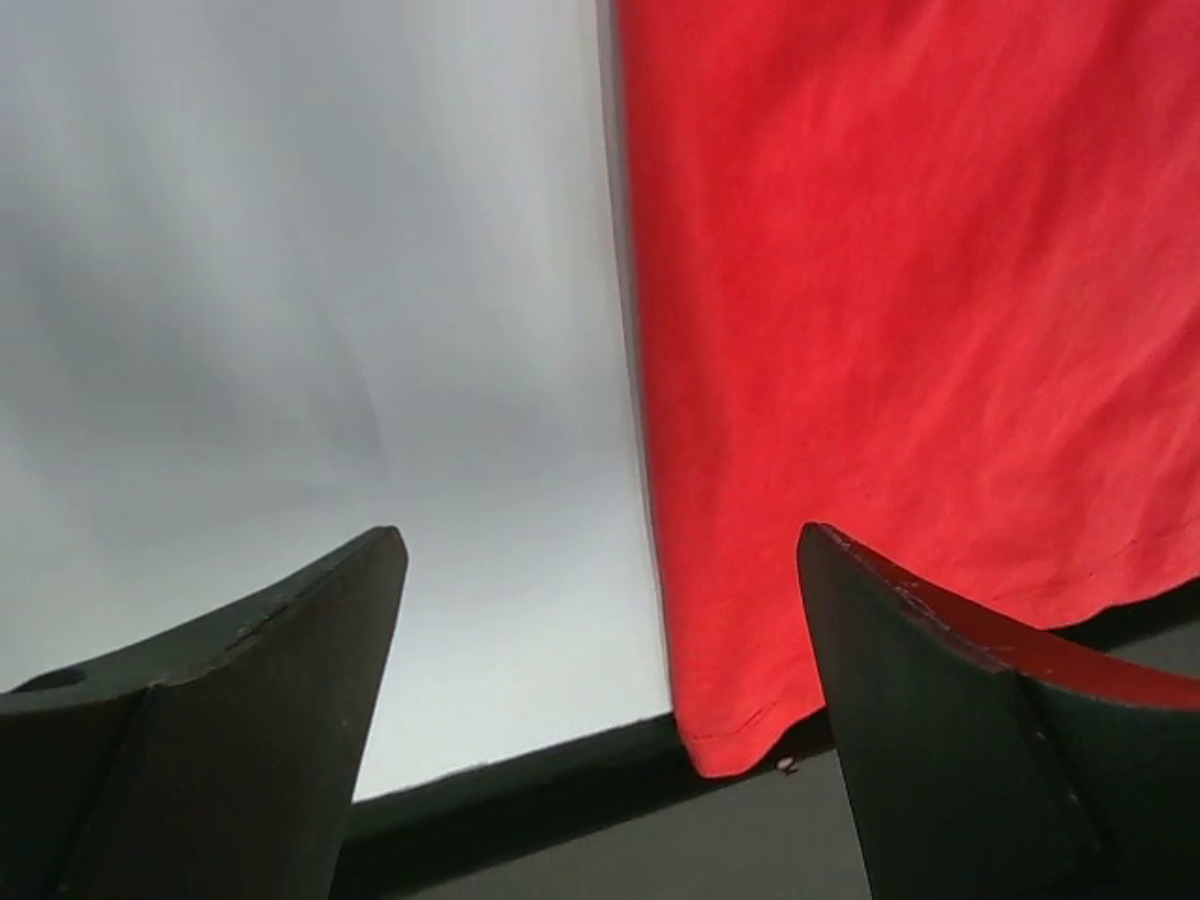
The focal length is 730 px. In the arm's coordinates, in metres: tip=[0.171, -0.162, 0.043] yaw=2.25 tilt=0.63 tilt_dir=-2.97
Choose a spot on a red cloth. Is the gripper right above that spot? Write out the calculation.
Red cloth: pixel (919, 214)
Where the gripper would land: (550, 482)
Error right in the picture ≈ 0.096 m
Error up in the picture ≈ 0.061 m
Picture right, in the arm's axes = (cos(yaw), sin(yaw)) = (cos(2.25), sin(2.25)) = (-0.628, 0.778)
Picture up, in the arm's axes = (-sin(yaw), cos(yaw)) = (-0.778, -0.628)
Move = error right · picture right + error up · picture up = 0.096 · (-0.628, 0.778) + 0.061 · (-0.778, -0.628) = (-0.108, 0.036) m
Goal = tip + move = (0.171, -0.162) + (-0.108, 0.036) = (0.063, -0.126) m
Distance to move = √((-0.108)² + 0.036²) = 0.114 m
Lined up (within 0.02 m)? 0.114 ≥ 0.02, so no
